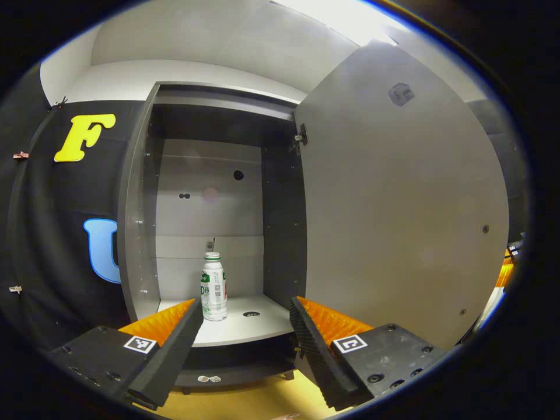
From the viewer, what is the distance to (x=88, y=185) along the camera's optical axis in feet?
1.58

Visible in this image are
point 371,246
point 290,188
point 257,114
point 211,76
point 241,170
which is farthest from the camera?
point 211,76

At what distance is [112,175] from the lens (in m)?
0.57

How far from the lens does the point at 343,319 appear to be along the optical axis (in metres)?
0.10

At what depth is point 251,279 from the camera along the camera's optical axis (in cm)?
62.2

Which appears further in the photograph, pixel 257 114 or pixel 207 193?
pixel 207 193

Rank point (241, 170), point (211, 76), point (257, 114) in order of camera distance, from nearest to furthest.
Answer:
point (257, 114)
point (241, 170)
point (211, 76)

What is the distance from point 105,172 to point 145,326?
88.3cm

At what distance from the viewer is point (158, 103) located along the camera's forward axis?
0.29 metres

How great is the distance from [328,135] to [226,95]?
0.27m

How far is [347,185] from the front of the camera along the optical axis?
33.9 cm

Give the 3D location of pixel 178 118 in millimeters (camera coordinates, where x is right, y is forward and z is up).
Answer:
(-256, 388, 286)

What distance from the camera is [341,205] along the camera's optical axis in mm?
353

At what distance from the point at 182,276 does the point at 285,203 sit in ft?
1.37

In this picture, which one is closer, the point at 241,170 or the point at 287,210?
the point at 287,210

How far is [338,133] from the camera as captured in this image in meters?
0.35

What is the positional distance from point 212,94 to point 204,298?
57.9 centimetres

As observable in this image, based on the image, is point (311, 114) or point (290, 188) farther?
point (290, 188)

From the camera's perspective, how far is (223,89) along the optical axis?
14.08 inches

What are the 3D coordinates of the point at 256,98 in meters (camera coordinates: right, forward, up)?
(-0.046, 0.407, 0.333)

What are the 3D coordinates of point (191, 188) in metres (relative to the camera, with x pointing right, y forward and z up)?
(-0.293, 0.566, 0.085)

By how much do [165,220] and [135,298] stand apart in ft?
1.11

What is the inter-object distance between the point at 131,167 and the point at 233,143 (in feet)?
1.56
